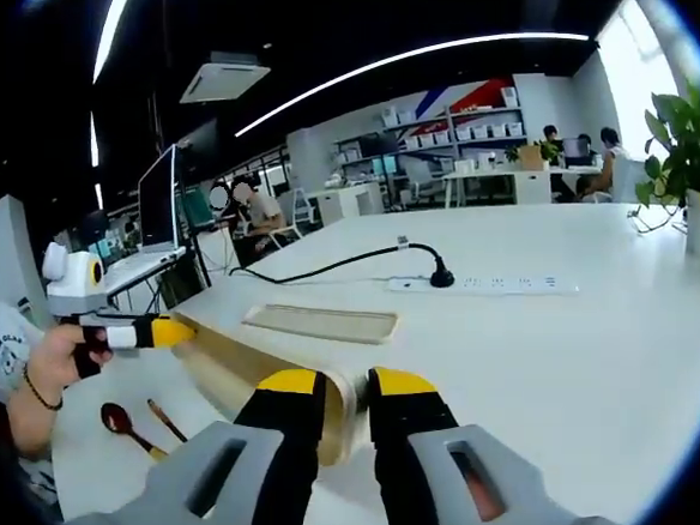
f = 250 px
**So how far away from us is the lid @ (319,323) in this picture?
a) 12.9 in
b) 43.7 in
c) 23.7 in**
a) 12.9 in

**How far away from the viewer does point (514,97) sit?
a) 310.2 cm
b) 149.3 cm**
a) 310.2 cm

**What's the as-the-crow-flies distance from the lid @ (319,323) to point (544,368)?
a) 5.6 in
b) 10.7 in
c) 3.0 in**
b) 10.7 in

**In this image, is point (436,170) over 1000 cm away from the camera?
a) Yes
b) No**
b) No

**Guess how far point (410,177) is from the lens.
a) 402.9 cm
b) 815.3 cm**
a) 402.9 cm

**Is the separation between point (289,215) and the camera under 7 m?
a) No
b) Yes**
b) Yes

